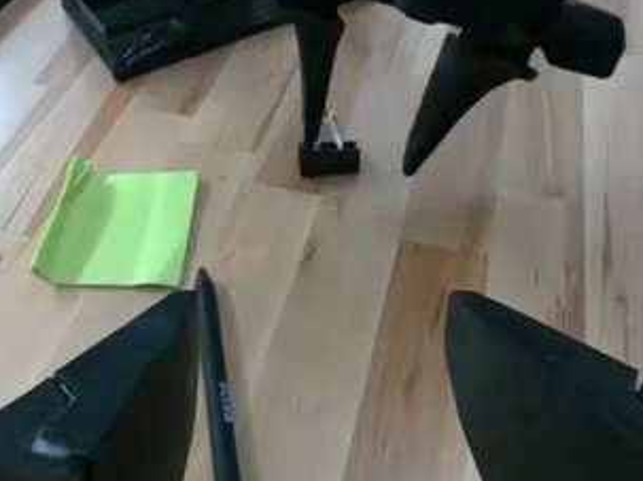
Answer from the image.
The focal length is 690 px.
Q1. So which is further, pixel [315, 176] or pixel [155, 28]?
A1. pixel [155, 28]

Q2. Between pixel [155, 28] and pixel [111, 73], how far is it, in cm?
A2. 4

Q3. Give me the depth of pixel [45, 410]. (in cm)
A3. 7

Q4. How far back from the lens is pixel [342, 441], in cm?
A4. 28

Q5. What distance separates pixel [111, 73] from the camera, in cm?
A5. 43

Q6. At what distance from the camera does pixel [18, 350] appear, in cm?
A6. 30

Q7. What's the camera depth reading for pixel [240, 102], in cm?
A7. 42

